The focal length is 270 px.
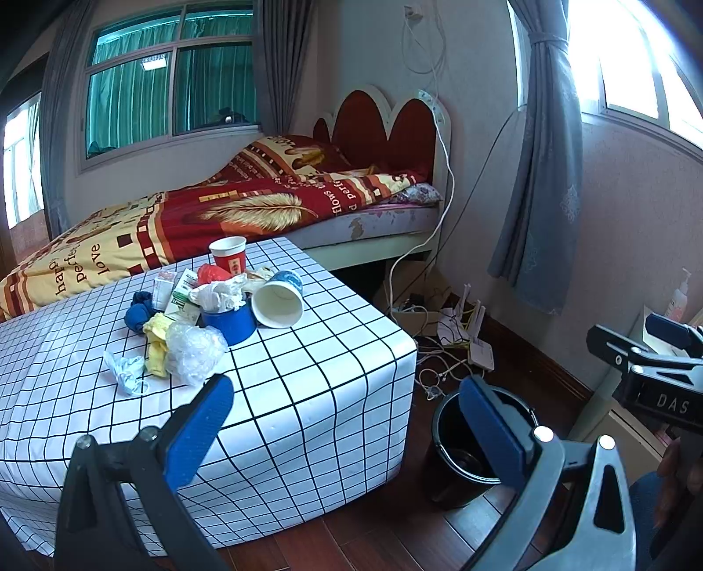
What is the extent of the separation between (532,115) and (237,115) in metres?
2.154

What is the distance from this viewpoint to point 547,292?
0.619 m

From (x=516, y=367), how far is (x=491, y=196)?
0.676 m

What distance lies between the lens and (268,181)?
1080 millimetres

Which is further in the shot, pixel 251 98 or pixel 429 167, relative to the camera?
pixel 251 98

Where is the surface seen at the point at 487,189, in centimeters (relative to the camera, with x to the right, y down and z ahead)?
(56.9, -43.4, 88.3)

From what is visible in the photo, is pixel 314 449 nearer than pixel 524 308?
Yes

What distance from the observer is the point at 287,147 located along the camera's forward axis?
4.785ft

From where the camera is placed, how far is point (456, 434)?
0.581 metres

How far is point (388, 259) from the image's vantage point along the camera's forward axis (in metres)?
1.172

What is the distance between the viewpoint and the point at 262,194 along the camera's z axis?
78.7cm

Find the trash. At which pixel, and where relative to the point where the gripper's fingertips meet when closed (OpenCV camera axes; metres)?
(211, 308), offset (-0.169, -0.024, 0.188)

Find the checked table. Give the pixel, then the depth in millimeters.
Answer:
(308, 378), 294 millimeters

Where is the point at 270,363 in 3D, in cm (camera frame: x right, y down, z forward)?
(-8.9, 7.9, 31.6)

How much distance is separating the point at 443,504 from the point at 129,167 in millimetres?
2549

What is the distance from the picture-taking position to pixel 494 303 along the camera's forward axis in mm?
1004

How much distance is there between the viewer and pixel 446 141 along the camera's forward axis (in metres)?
0.943

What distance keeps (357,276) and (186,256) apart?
2.619 feet

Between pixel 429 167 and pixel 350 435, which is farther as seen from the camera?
pixel 429 167
